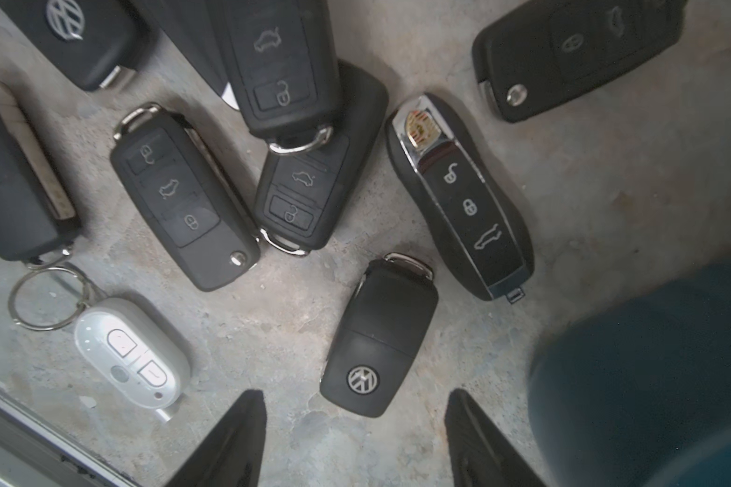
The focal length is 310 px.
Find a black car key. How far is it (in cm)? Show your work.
Location: (378, 339)
Edge pixels: (347, 410), (413, 257)
Size in pixels = √((413 - 347)² + (410 - 257)²) = 167 px
Actual size ≈ 6.9 cm
Distance from the camera = focal length · actual size / size in pixels = 310 · 6.9 / 167 = 12.8 cm
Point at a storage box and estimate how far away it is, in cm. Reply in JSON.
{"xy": [674, 364], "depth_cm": 9.9}
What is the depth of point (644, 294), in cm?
13.7
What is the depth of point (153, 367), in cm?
14.4
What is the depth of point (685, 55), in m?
0.120
